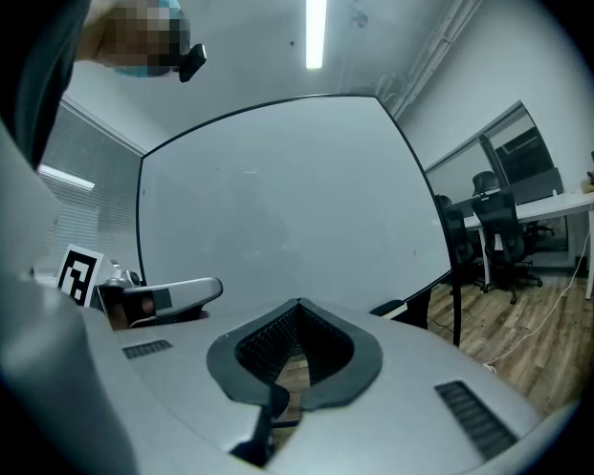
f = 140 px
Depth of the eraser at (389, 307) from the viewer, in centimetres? 36.9 cm
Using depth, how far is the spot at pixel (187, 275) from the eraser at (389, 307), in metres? 0.628 m
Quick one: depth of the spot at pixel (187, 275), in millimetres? 393 mm
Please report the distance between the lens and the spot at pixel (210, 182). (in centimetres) 41.5 cm
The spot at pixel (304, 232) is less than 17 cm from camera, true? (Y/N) N
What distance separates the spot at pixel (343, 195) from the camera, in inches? 16.3 in
